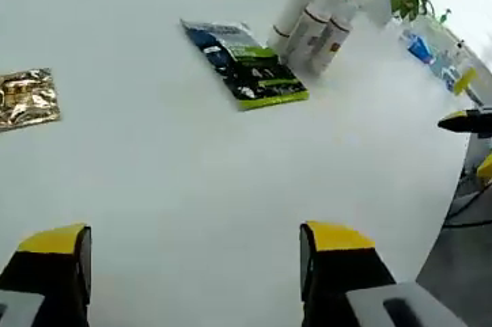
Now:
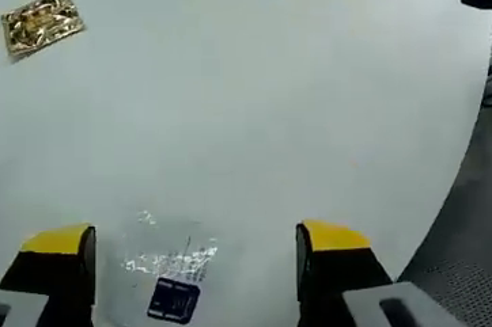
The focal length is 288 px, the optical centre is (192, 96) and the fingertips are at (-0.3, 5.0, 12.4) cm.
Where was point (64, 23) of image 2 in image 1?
[41, 108]
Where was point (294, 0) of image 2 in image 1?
[270, 119]
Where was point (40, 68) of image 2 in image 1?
[11, 146]
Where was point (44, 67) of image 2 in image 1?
[15, 145]
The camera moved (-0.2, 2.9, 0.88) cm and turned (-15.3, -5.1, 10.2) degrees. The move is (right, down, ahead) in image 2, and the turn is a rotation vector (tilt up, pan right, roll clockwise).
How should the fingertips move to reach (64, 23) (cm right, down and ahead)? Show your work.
Same point in image 1: (41, 108)
Lens distortion: too large to triangulate
Depth by eye ≈ 20.4 cm
Right of the camera ≈ -10.0 cm
Down from the camera ≈ -5.7 cm
Offset = (right, down, depth) - fingertips = (-10.0, -5.7, 20.4) - (-0.3, 5.0, 12.4) = (-9.7, -10.7, 8.0) cm
Between the fingers? no
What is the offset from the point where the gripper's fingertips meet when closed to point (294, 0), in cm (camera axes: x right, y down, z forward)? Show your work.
Same point in image 1: (270, 119)
Lens distortion: too large to triangulate
Depth by eye ≈ 25.7 cm
Right of the camera ≈ 9.9 cm
Down from the camera ≈ -9.4 cm
Offset = (right, down, depth) - fingertips = (9.9, -9.4, 25.7) - (-0.3, 5.0, 12.4) = (10.2, -14.4, 13.3) cm
Between the fingers? no
